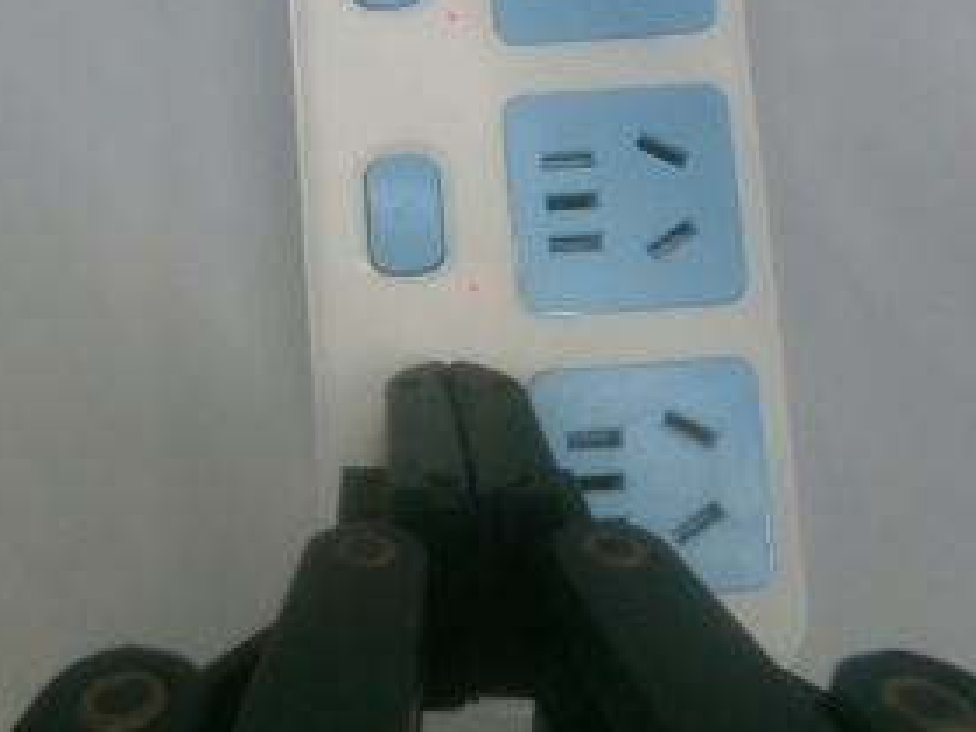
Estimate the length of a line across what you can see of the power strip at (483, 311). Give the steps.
True size ≈ 6.9 cm
Edge pixels: (314, 322), (771, 293)
Apparent size = √((771 − 314)² + (322 − 293)²) = 458 px
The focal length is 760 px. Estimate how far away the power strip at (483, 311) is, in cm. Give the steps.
Depth = focal length × true size ÷ apparent size = 760 × 6.9 ÷ 458 = 11.4 cm
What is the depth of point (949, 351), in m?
0.142
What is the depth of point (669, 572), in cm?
6.9
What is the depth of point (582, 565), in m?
0.069
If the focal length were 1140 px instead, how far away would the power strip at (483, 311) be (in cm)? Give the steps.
Depth = focal length × true size ÷ apparent size = 1140 × 6.9 ÷ 458 = 17.2 cm
